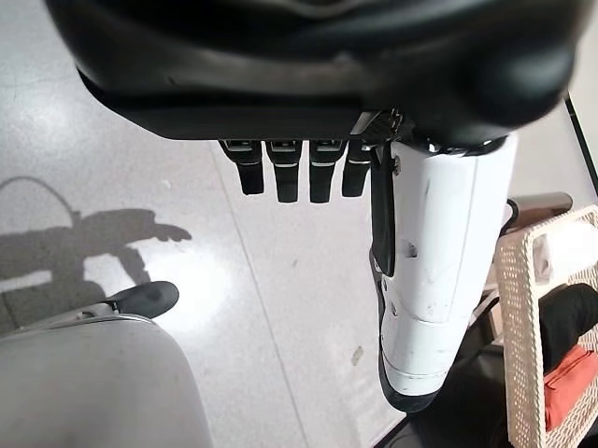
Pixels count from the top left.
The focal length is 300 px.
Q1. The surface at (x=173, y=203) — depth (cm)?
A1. 64.2

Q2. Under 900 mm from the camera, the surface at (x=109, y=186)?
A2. yes

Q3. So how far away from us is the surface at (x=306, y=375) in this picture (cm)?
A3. 78.5

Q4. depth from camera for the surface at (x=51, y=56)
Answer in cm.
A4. 54.9

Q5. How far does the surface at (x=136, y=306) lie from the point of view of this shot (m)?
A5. 0.583

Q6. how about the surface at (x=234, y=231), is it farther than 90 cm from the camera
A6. no

